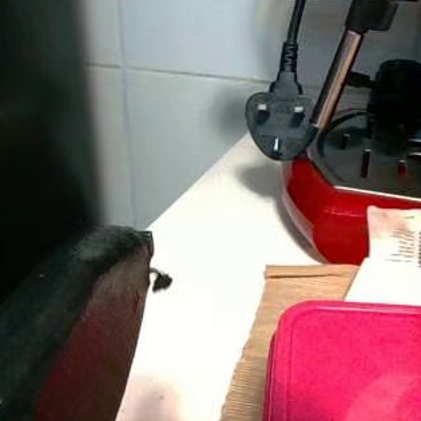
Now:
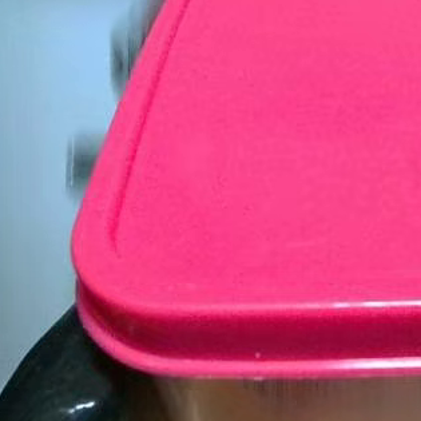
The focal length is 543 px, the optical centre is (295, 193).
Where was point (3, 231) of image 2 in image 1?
[143, 70]
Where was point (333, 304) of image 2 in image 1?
out of view
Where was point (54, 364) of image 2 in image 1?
on the gripper
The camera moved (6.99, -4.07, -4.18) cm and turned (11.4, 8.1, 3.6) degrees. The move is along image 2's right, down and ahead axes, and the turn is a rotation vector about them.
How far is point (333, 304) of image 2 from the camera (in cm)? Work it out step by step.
In image 1: out of view, so can't triangulate
Estimated depth ≈ 5.2 cm
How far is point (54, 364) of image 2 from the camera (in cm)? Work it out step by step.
In image 1: it moves with the camera, so can't triangulate
Estimated depth ≈ 6.2 cm
